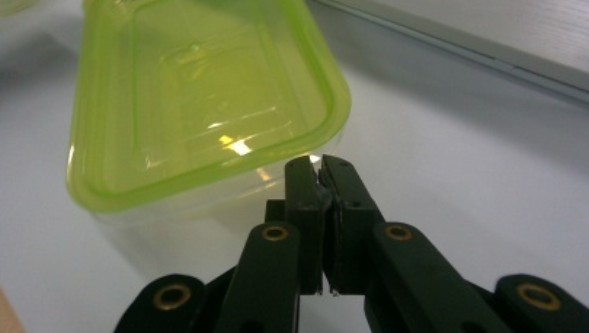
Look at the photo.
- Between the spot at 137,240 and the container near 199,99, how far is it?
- 8.6 cm.
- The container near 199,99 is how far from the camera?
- 18.8 cm.
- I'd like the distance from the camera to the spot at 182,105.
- 18.6 cm.
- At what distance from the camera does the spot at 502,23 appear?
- 16.7 cm.
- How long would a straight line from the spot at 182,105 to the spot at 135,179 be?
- 5.1 cm.
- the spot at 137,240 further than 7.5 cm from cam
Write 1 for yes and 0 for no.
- 1
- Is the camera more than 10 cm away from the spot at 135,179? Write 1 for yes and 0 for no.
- 1
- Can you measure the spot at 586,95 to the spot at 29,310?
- 28.5 cm.
